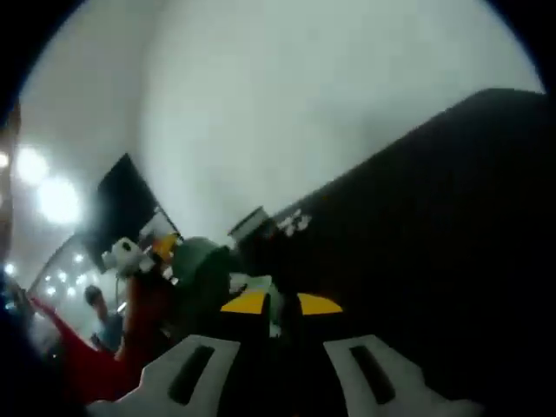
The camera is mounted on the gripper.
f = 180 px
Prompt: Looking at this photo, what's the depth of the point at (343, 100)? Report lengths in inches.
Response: 17.9 inches

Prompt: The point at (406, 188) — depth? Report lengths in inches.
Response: 7.9 inches

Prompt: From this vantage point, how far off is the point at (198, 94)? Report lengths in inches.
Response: 28.3 inches

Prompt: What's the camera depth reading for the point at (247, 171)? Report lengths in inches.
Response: 34.1 inches

